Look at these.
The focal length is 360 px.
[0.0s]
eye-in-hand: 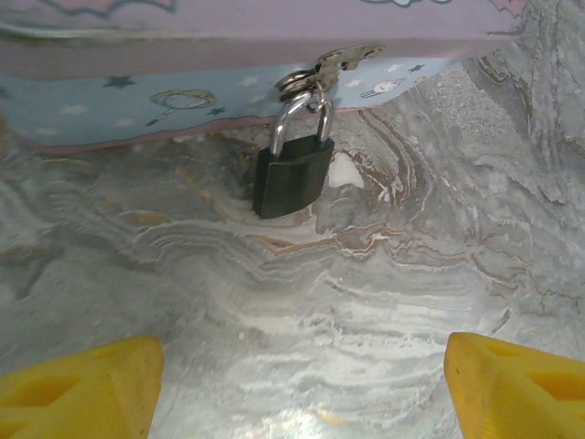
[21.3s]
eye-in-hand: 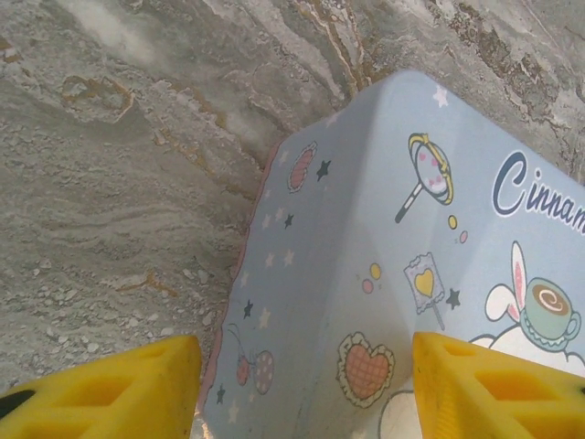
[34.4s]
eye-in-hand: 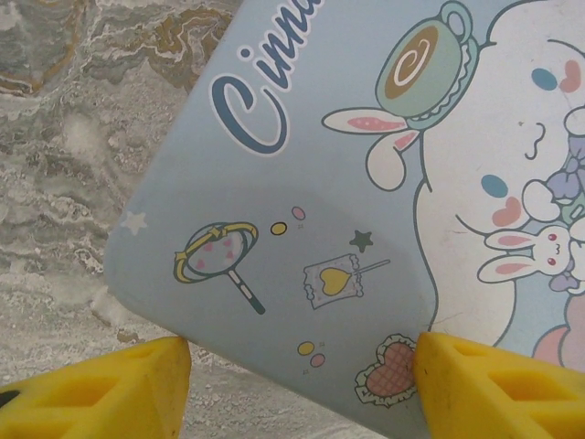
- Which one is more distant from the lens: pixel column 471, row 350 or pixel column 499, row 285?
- pixel column 499, row 285
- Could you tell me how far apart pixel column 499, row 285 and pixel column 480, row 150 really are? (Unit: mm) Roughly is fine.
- 41 millimeters
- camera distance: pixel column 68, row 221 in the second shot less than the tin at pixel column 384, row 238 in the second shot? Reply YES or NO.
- NO
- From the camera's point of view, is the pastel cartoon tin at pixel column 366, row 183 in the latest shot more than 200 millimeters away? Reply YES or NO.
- NO
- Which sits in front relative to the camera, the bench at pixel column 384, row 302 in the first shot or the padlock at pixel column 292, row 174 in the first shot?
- the padlock
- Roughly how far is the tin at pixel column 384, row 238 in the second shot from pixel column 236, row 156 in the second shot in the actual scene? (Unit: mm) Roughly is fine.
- 84 millimeters
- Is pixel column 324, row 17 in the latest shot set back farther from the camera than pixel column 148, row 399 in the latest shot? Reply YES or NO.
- YES
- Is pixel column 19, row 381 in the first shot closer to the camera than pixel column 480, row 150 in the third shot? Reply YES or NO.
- YES
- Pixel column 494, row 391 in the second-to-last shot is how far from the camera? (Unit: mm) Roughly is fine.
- 70 millimeters
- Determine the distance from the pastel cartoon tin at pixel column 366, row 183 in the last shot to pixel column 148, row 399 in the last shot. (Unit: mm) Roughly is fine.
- 72 millimeters
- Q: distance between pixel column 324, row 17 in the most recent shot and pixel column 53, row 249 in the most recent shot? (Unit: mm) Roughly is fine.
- 145 millimeters
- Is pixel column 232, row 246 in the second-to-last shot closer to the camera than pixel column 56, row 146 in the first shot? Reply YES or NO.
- NO
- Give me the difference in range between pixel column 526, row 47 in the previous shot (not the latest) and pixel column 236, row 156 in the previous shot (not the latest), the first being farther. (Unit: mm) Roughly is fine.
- 105 millimeters
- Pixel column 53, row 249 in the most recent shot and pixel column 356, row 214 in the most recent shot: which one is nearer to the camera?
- pixel column 356, row 214 in the most recent shot
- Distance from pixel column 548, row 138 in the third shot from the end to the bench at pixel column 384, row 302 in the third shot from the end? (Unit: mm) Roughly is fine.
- 224 millimeters
